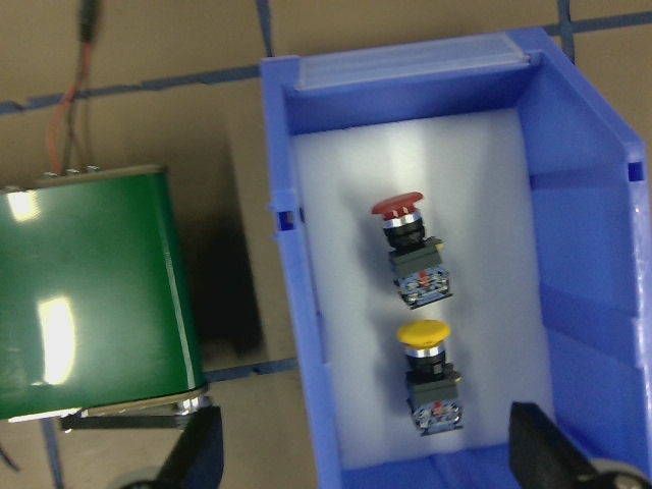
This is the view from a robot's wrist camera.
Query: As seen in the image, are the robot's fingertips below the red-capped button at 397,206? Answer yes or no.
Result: yes
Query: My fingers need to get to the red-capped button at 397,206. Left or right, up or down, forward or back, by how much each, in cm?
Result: 3.5cm right, 6.9cm up, 17.1cm forward
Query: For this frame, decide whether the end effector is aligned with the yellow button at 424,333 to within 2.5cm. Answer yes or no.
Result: no
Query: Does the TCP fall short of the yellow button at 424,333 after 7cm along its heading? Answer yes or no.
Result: yes
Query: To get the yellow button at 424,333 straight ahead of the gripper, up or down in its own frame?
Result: down
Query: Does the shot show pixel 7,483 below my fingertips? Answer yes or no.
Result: yes
